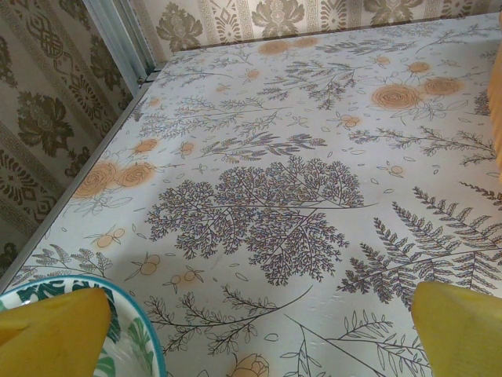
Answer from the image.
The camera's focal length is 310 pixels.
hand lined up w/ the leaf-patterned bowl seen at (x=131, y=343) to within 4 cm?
no

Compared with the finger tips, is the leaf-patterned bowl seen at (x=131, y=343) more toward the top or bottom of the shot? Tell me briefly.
The leaf-patterned bowl seen at (x=131, y=343) is nearer the bottom of the shot than the finger tips.

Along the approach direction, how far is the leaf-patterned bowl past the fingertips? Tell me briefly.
Something like 1.9 cm.

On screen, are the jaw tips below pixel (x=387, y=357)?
No.

